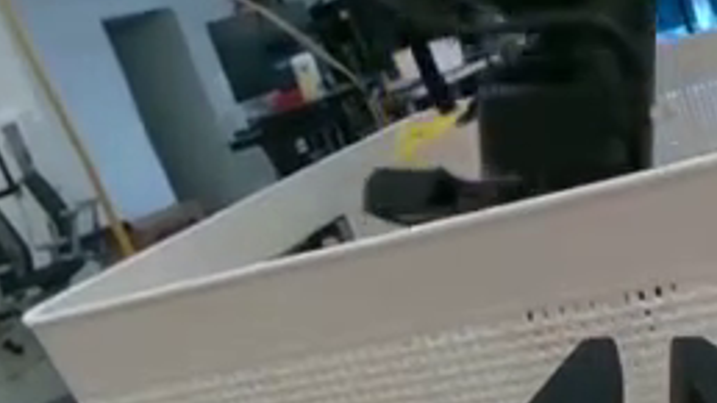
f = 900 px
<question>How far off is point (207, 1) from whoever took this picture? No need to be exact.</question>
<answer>Around 534 cm.</answer>
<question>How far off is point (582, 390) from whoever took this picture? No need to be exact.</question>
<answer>Around 9 cm.</answer>
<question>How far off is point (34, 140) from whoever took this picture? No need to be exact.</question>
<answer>Around 523 cm.</answer>
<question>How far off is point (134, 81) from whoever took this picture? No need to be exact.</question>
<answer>Around 531 cm.</answer>
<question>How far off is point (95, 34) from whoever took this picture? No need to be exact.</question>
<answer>Around 525 cm.</answer>
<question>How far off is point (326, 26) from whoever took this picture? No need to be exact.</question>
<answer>Around 419 cm.</answer>
